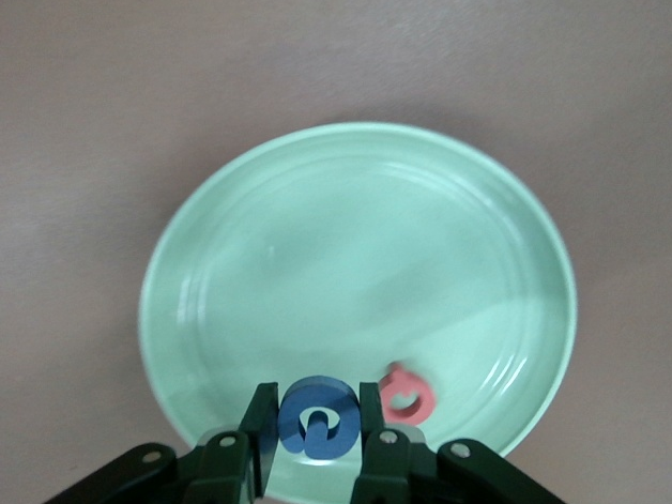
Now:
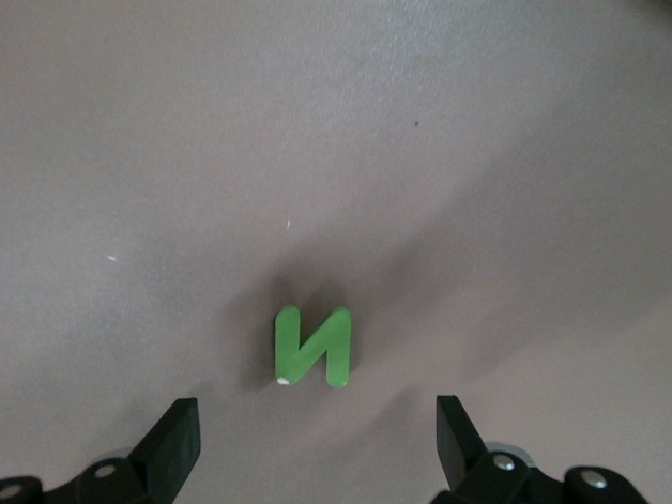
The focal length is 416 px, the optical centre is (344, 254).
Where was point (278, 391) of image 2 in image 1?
out of view
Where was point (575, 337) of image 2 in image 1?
out of view
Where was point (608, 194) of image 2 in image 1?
out of view
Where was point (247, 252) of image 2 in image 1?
out of view
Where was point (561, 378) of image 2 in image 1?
out of view
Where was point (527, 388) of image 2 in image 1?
out of view
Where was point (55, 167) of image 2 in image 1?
out of view
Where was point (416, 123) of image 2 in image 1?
[70, 469]
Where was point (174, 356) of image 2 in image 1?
out of view
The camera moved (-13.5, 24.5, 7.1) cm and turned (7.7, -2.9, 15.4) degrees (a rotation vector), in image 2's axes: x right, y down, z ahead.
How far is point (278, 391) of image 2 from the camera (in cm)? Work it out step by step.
In image 1: out of view, so can't triangulate
Depth ≈ 17.5 cm
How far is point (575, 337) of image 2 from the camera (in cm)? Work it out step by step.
In image 1: out of view, so can't triangulate
Depth ≈ 17.5 cm
